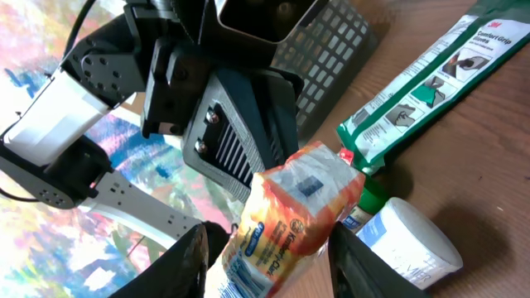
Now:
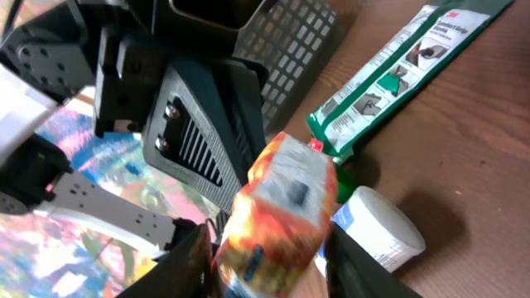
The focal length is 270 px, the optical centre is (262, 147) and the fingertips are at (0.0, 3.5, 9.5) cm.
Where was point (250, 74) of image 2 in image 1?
[286, 85]
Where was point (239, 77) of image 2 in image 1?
[276, 87]
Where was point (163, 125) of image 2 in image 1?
[203, 129]
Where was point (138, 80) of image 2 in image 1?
[184, 87]
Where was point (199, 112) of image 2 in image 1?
[237, 118]
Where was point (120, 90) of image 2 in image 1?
[167, 95]
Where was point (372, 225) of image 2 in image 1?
[405, 237]
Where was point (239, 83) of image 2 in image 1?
[276, 92]
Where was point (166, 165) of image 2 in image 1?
[203, 166]
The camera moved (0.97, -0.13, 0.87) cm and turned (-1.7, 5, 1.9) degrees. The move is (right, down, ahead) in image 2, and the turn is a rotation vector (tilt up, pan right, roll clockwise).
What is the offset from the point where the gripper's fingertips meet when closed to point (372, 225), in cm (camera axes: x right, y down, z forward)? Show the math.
In image 1: (405, 237)
Lens distortion: small
Corrected for the turn = (405, 237) rotated by (1.7, -5, -1.9) degrees = (378, 221)
Disparity in x = 378 − 372 = 6 px, too small to triangulate
Depth ≈ 24.1 cm
Right of the camera = (x − centre x) × depth / focal length = (372 − 262) × 24.1 / 270 = 9.8 cm
Down from the camera = (y − centre y) × depth / focal length = (225 − 147) × 24.1 / 270 = 7.0 cm
From the fingertips = (right, down, depth) − fingertips = (9.8, 7.0, 24.1) − (0.0, 3.5, 9.5) = (9.8, 3.5, 14.6) cm
Would closing now pinch that exact spot? no
